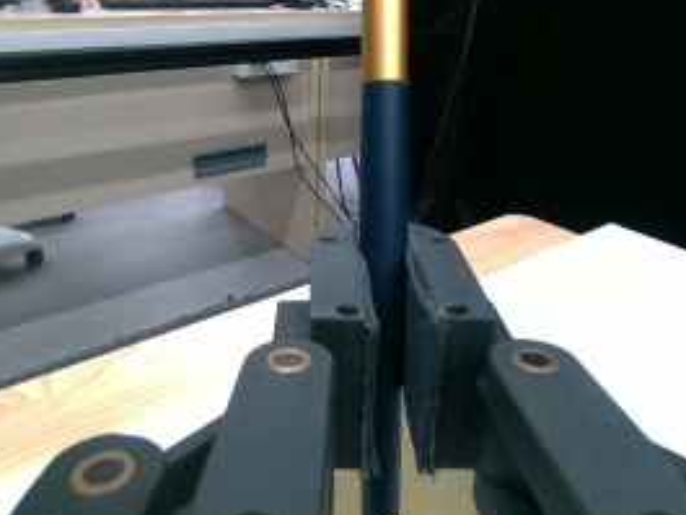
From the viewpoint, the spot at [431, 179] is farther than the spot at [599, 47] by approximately 0.8 ft.
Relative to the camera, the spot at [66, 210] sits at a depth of 4.1 ft.
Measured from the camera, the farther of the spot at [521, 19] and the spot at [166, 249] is the spot at [166, 249].
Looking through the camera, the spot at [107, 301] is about 5.0 ft away.
